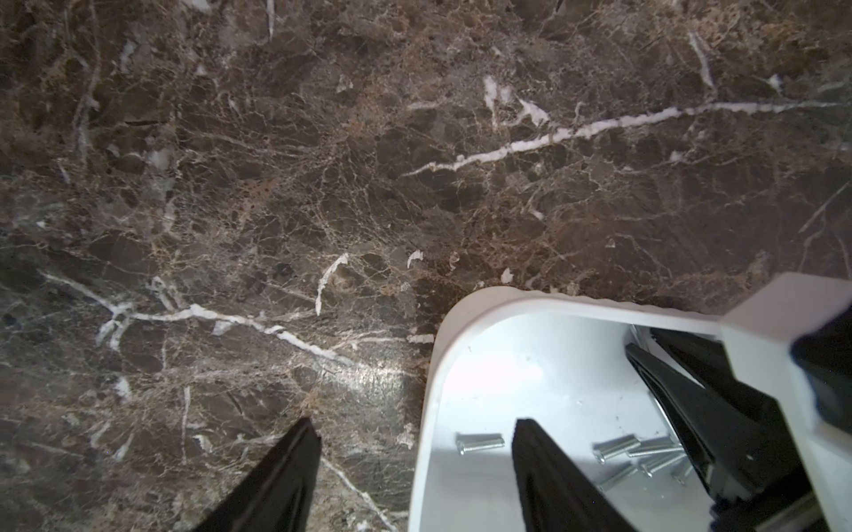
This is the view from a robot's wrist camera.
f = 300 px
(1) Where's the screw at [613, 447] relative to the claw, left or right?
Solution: Right
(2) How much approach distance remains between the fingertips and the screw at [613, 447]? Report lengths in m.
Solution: ~0.075 metres
